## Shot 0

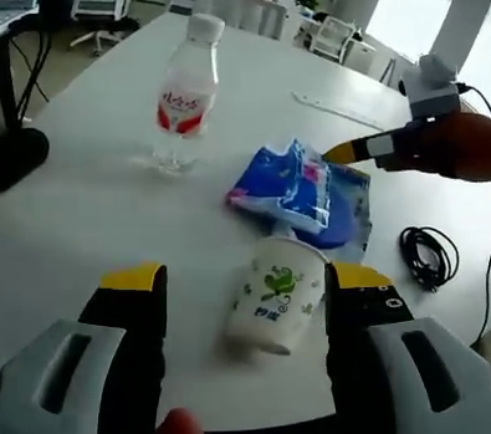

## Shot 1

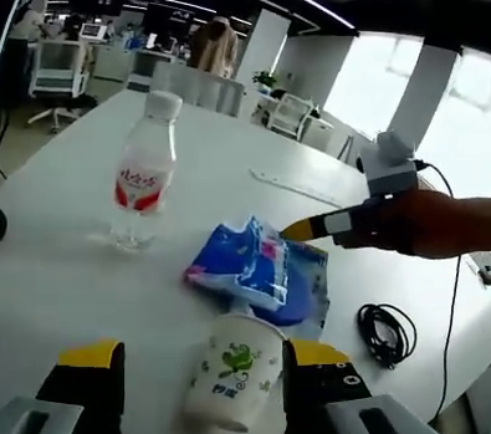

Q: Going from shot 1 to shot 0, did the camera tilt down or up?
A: down
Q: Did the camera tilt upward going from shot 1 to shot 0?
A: no
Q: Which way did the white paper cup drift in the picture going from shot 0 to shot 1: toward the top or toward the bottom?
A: toward the bottom
